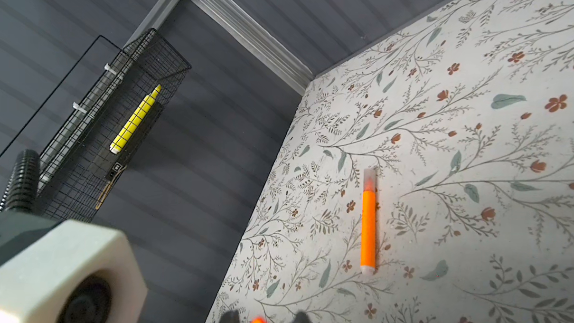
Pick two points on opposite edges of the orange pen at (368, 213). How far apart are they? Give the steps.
Physical span ≈ 13.1 cm
Opposite edges: (368, 168), (368, 274)
Apparent span = 274 − 168 = 106 px
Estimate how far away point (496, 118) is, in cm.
32.2
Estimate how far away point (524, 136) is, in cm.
29.0
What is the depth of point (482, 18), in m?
0.413
